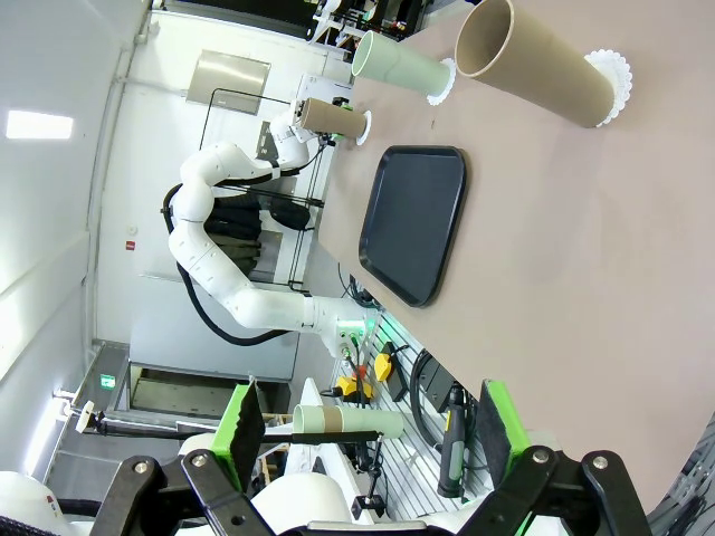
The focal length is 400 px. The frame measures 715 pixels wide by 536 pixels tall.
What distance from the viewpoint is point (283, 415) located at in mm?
3664

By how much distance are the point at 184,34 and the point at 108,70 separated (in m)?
0.961

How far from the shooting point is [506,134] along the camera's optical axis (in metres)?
0.499

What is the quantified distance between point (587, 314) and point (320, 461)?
1.066m

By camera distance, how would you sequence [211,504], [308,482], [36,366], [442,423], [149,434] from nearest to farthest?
[211,504] < [308,482] < [149,434] < [442,423] < [36,366]

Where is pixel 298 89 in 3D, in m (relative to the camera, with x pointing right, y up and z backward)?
(-0.642, 2.043, -3.978)

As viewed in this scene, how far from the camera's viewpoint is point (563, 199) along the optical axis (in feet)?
1.309

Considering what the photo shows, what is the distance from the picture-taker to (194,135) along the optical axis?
12.953 ft

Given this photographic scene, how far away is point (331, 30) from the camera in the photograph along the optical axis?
320.1 cm

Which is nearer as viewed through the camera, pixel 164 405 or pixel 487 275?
pixel 487 275

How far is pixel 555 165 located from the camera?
41.2 cm

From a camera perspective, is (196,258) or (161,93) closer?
(196,258)

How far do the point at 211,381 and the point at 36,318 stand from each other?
2995 mm

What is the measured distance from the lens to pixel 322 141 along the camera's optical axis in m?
1.227

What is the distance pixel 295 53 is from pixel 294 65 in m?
0.149

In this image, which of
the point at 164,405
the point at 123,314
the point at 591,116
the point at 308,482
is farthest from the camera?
the point at 164,405

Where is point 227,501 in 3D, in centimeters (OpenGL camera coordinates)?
(-3.1, -5.2, -8.2)

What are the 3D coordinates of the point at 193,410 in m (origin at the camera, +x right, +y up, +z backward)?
(-2.237, -1.752, -5.003)

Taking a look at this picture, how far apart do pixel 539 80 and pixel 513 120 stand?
0.194m

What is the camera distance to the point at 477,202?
21.52 inches

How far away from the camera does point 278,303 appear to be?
41.97 inches

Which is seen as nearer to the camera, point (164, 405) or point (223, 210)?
point (223, 210)

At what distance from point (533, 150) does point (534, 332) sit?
220 mm
